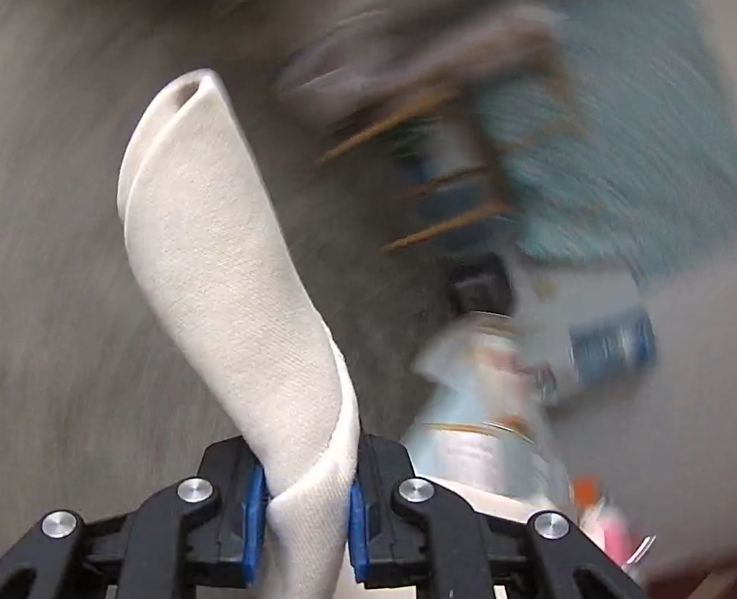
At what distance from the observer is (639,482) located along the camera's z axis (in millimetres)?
2116

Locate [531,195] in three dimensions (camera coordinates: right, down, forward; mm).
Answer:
(699, -431, 1757)

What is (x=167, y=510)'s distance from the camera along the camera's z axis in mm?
64

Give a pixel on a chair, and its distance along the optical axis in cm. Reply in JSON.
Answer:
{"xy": [396, 120], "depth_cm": 112.2}

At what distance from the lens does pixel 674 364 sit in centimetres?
179.0

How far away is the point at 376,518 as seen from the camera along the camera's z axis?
7.2cm

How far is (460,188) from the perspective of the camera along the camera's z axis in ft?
5.653

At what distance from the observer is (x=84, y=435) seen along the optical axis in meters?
0.491

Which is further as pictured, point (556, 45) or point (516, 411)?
point (556, 45)

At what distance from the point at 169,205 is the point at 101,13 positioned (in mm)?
953

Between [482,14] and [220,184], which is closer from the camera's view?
[220,184]

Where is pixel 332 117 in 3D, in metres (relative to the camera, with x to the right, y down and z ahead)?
(-0.097, -0.545, 1.252)

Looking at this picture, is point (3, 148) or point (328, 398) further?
point (3, 148)

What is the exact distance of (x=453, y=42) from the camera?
1393 millimetres

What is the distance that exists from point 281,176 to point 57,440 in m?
0.774

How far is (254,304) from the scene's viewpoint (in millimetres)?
76

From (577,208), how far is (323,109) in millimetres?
1140

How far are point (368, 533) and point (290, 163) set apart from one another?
1.095 metres
